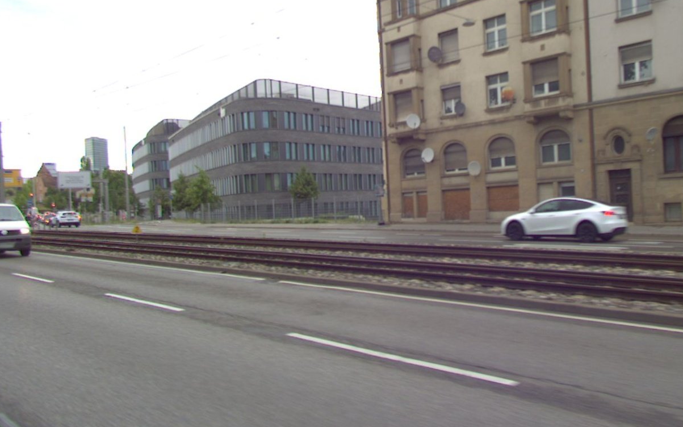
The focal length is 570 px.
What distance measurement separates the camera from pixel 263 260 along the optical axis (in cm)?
1701

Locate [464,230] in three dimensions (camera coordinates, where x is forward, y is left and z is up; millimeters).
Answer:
(30532, -6785, -915)

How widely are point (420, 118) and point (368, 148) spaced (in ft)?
144

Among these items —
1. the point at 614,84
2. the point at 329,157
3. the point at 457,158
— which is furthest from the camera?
the point at 329,157

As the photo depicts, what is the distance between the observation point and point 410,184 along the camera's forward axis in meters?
36.4

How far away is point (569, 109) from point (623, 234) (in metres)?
11.3

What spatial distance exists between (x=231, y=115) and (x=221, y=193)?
10.2 metres

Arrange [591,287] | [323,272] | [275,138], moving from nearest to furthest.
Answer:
[591,287], [323,272], [275,138]

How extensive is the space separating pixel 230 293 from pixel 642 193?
2211cm

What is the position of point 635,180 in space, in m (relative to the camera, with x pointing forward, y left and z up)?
(25.75, -14.08, 1.53)

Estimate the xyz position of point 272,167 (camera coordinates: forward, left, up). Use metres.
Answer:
(68.80, 8.02, 5.38)

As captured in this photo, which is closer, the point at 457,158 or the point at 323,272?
the point at 323,272

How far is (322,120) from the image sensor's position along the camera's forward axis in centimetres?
7366

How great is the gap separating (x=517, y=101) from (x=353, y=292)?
23.4 meters

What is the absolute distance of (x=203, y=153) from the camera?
3168 inches

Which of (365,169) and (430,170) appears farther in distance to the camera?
(365,169)

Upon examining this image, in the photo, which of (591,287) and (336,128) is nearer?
(591,287)

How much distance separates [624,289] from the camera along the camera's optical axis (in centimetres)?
911

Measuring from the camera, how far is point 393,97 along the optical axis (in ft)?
119

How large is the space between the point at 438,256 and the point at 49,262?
530 inches

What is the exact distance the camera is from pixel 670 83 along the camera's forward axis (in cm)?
2442

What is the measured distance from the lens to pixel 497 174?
3152cm

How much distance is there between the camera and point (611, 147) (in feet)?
87.5
